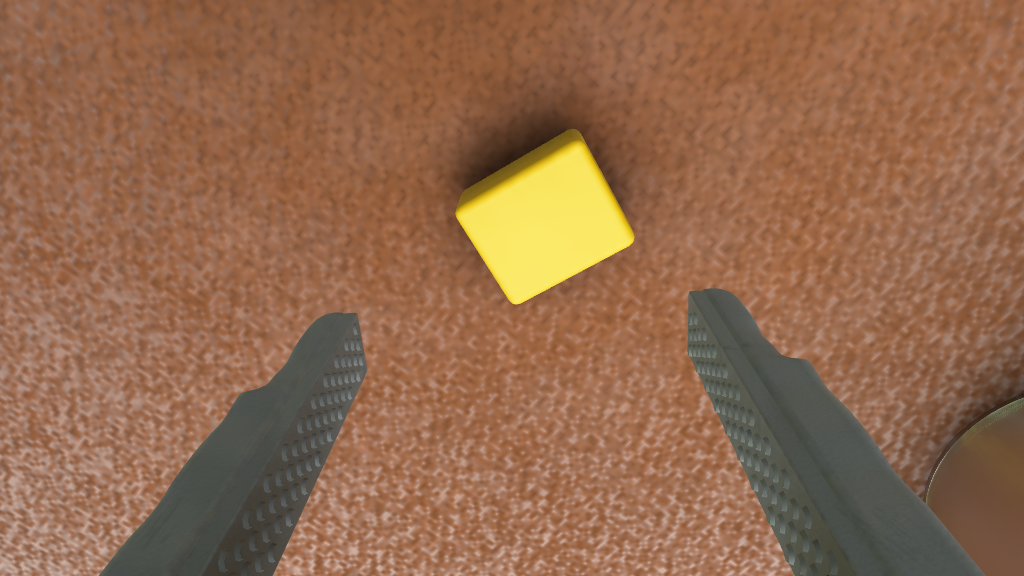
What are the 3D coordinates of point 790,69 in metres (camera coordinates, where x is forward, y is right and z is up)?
(0.281, 0.117, 0.092)

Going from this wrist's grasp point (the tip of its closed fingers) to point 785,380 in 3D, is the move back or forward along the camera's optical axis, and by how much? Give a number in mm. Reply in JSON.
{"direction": "back", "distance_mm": 49}

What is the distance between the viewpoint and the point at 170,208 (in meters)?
0.310

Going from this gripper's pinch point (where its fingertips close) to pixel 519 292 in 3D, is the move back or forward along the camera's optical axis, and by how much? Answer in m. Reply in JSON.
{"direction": "forward", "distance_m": 0.116}

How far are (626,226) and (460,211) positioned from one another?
0.068m

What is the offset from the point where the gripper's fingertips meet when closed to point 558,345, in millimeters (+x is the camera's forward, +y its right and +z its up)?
(163, 20, -17)

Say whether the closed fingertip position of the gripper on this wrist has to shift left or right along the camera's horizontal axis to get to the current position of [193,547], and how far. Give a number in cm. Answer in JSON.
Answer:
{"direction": "left", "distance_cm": 4.7}

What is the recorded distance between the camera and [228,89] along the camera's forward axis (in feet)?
0.950

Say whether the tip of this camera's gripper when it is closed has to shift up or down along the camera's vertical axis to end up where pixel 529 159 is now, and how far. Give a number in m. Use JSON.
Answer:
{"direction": "up", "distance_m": 0.064}

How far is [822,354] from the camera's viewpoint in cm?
33.0

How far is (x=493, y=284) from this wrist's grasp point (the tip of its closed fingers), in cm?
15.3

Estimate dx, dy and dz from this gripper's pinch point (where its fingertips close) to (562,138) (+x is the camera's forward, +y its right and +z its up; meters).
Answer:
(0.110, 0.018, 0.073)

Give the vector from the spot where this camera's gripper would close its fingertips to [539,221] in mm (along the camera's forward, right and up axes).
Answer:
(104, 8, 38)

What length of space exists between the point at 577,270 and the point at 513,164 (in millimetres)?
54

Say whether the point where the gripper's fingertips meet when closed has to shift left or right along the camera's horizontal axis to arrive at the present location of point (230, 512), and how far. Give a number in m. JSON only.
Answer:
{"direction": "left", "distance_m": 0.044}

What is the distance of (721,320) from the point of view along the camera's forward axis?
0.145m

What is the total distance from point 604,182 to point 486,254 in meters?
0.056

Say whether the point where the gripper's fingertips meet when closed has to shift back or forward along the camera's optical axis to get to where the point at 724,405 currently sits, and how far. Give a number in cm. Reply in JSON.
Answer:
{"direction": "back", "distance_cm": 3.4}

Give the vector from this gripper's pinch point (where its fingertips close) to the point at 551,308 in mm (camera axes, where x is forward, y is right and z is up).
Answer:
(156, 16, 1)

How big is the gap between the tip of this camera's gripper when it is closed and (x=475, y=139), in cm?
14.9
